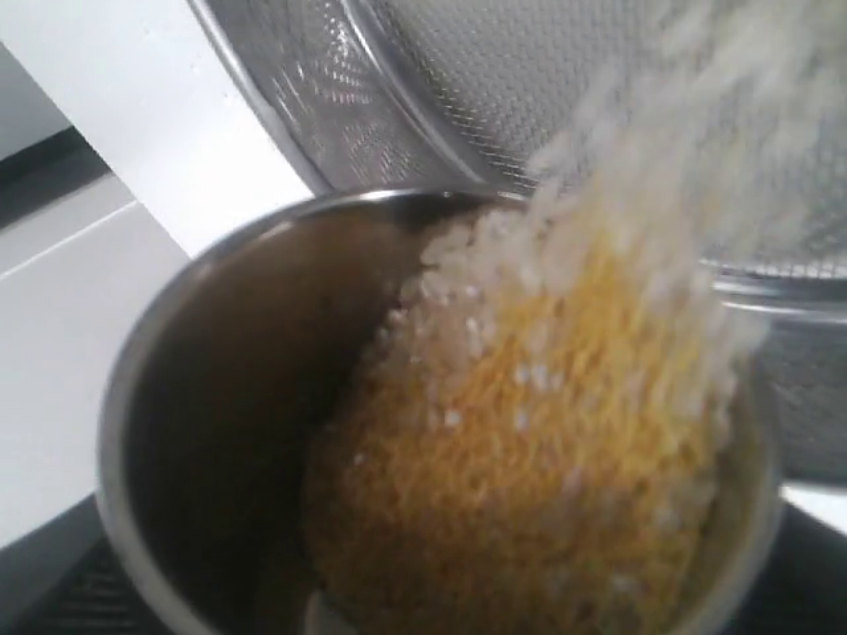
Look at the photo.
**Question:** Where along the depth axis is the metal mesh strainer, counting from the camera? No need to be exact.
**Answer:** 0.19 m

